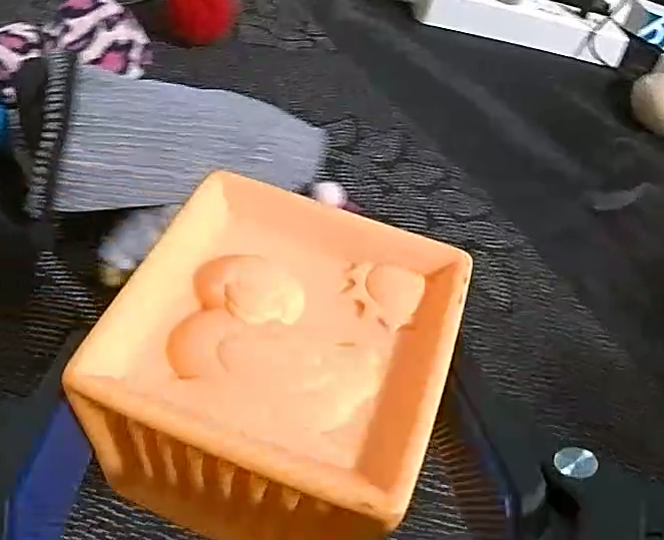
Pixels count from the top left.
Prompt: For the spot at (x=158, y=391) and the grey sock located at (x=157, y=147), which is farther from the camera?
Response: grey sock located at (x=157, y=147)

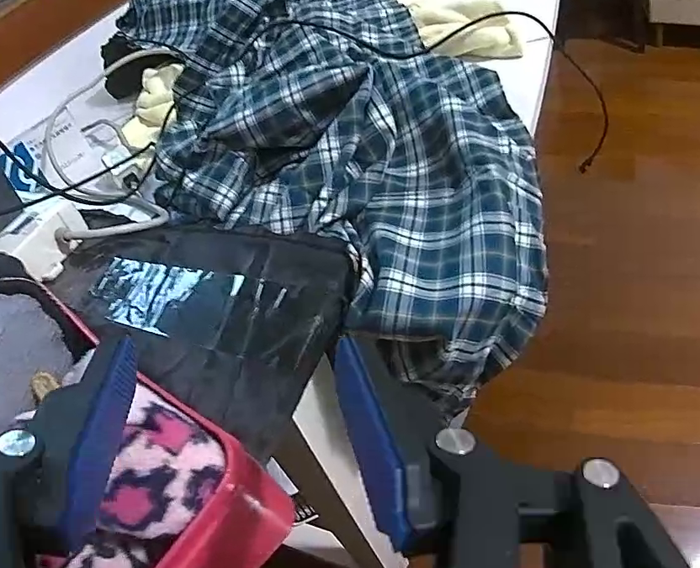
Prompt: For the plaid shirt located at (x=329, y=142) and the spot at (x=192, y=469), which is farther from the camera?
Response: plaid shirt located at (x=329, y=142)

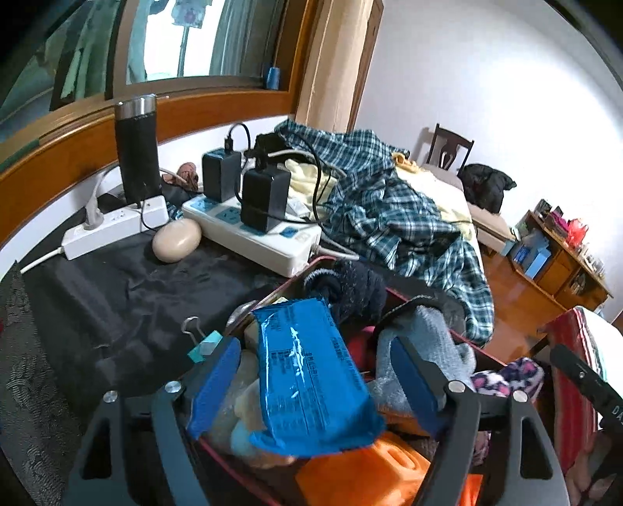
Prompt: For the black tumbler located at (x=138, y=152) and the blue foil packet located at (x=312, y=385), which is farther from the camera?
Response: black tumbler

